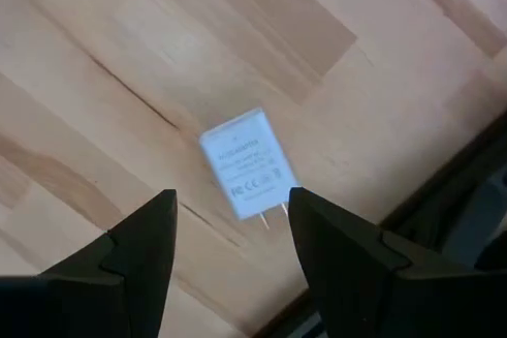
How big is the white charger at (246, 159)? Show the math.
True span ≈ 5.1 cm
Edge pixels: (228, 121), (270, 208)
Span in the image = sqrt((270 - 228)^2 + (208 - 121)^2) = 97 px
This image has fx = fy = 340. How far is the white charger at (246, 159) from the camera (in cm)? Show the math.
Distance from the camera = focal length * true span / span in the image = 340 * 5.1 / 97 = 17.9 cm
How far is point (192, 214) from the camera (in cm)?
20.4
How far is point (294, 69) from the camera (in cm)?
17.3
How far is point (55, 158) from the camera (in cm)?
20.3
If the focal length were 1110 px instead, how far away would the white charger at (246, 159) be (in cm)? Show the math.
Distance from the camera = focal length * true span / span in the image = 1110 * 5.1 / 97 = 58.4 cm
